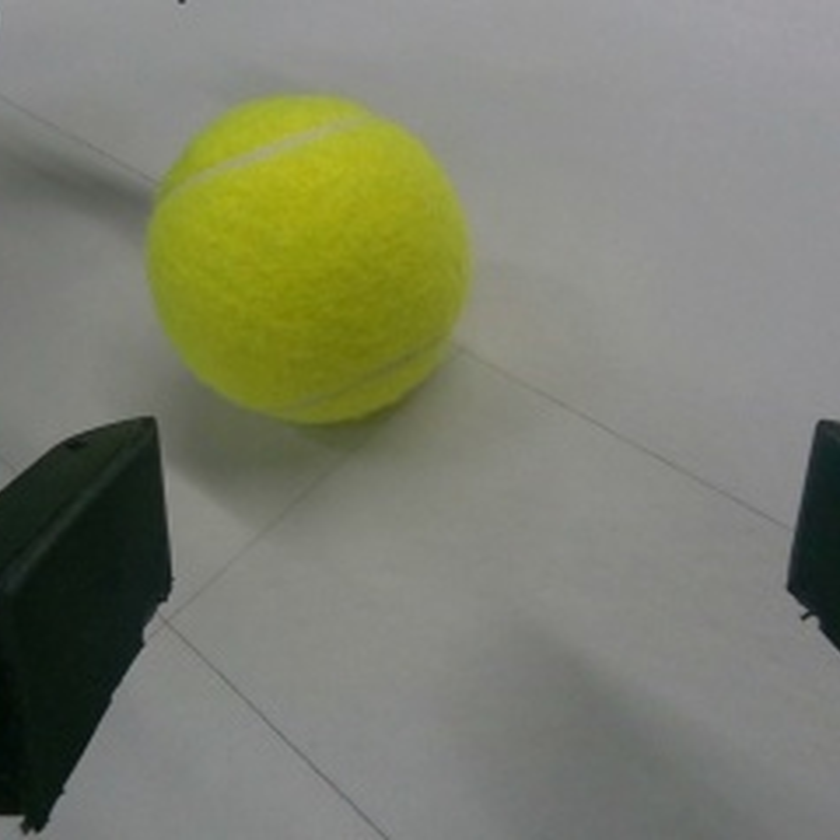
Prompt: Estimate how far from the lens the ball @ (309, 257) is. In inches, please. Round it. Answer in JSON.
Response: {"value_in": 5}

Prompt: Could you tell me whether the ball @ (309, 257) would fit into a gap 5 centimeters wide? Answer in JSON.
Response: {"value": false}

